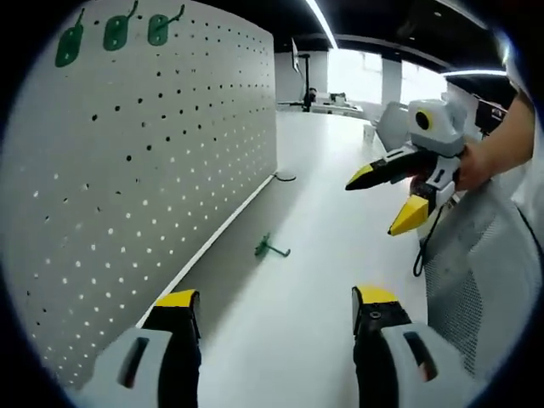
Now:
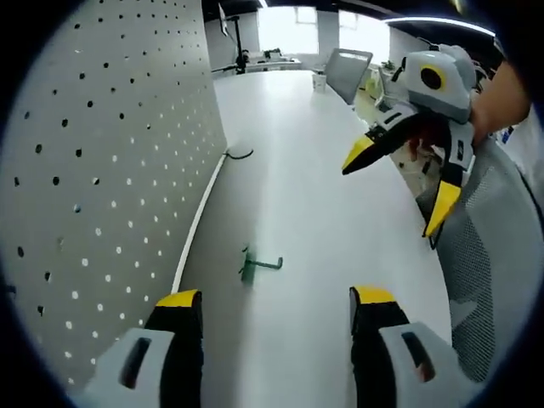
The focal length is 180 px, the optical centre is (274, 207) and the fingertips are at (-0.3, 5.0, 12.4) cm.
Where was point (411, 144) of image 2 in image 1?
[413, 180]
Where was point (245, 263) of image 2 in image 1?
[262, 244]
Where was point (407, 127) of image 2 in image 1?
[407, 163]
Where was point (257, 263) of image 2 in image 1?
[271, 248]
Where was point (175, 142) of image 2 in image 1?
[235, 153]
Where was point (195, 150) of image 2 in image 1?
[245, 167]
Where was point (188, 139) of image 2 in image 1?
[245, 154]
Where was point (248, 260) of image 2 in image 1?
[265, 243]
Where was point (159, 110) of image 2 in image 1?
[226, 126]
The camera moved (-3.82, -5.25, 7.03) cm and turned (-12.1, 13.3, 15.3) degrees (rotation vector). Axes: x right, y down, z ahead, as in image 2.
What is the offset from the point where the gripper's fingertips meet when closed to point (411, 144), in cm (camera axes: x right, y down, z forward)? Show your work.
In image 1: (413, 180)
Lens distortion: too large to triangulate
Estimated depth ≈ 17.3 cm
Right of the camera ≈ 17.9 cm
Down from the camera ≈ -8.2 cm
Offset = (right, down, depth) − fingertips = (17.9, -8.2, 17.3) − (-0.3, 5.0, 12.4) = (18.2, -13.2, 4.9) cm
Between the fingers? no
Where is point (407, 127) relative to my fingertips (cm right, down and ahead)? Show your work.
In image 1: (407, 163)
Lens distortion: too large to triangulate
Estimated depth ≈ 14.0 cm
Right of the camera ≈ 14.4 cm
Down from the camera ≈ -8.6 cm
Offset = (right, down, depth) − fingertips = (14.4, -8.6, 14.0) − (-0.3, 5.0, 12.4) = (14.7, -13.6, 1.6) cm
Between the fingers? no
